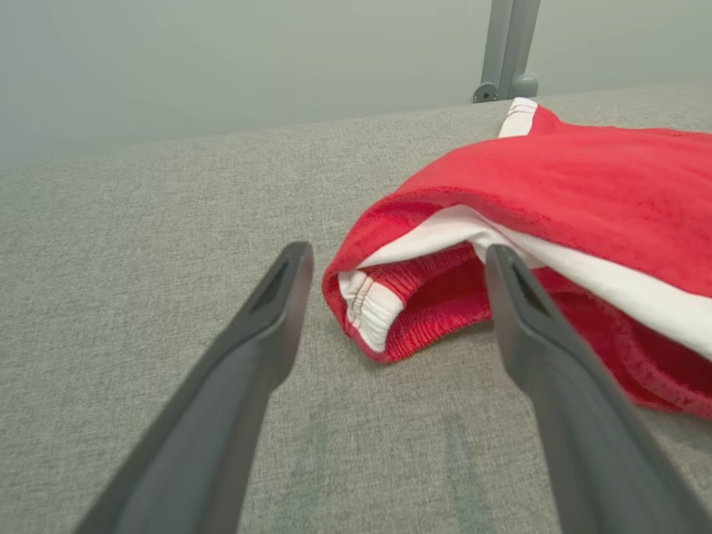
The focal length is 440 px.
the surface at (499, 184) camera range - 14.0 centimeters
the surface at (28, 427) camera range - 17.0 centimeters
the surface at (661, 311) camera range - 12.0 centimeters
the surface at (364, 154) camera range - 28.0 centimeters
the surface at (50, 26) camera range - 48.1 centimeters
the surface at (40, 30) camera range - 48.3 centimeters
